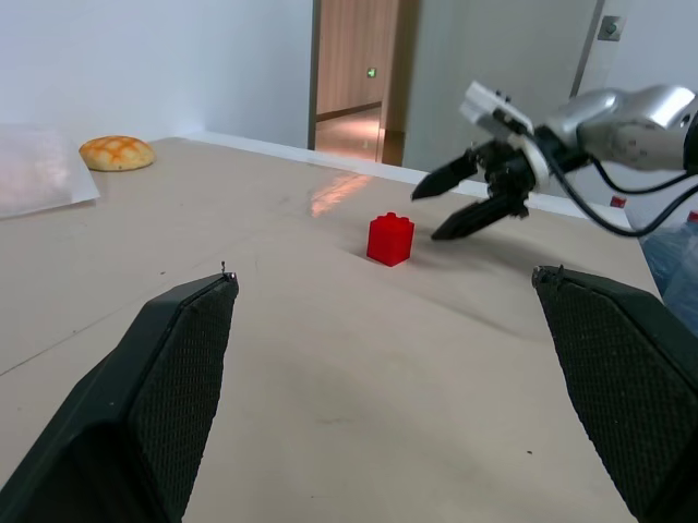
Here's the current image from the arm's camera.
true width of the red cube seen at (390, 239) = 1.6 inches.
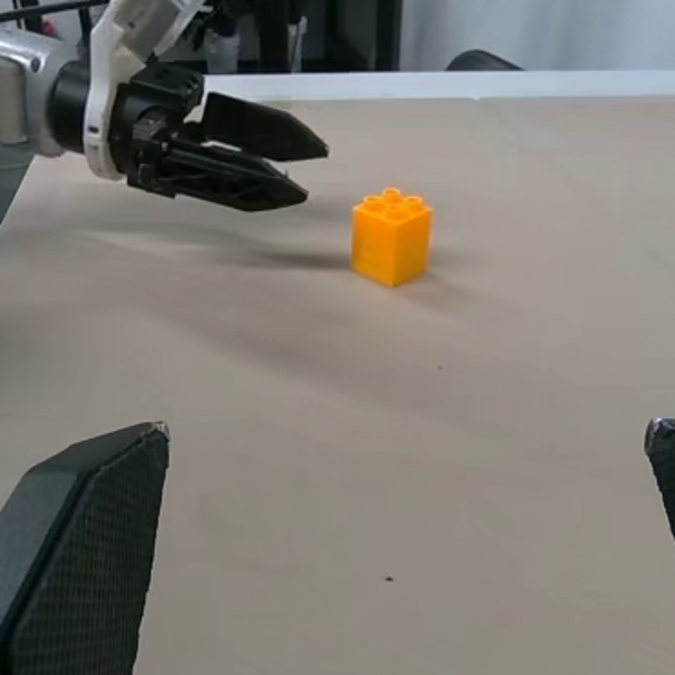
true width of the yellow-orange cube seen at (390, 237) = 1.6 inches.
